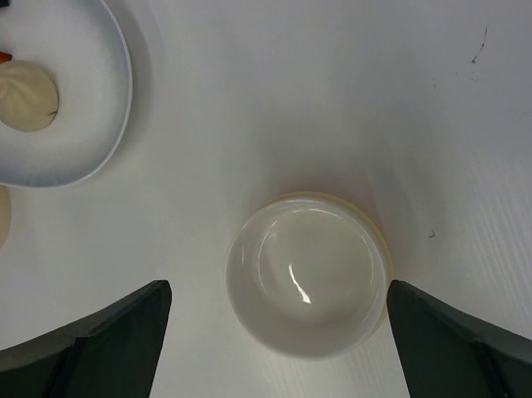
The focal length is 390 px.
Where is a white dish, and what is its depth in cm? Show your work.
Position in the image: (310, 267)
Endpoints: (298, 356), (318, 195)
Apparent size = √((318 − 298)² + (356 − 195)²) = 162 px
True size ≈ 11.3 cm
Distance from the camera = focal length × true size ÷ apparent size = 390 × 11.3 ÷ 162 = 27.2 cm
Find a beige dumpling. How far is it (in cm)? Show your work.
Position in the image: (21, 90)
Endpoints: (23, 61), (23, 131)
Apparent size = 131 − 61 = 70 px
True size ≈ 5.8 cm
Distance from the camera = focal length × true size ÷ apparent size = 390 × 5.8 ÷ 70 = 32.3 cm
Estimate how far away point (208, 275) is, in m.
0.332
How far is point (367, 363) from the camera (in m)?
0.303
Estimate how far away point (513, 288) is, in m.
0.267
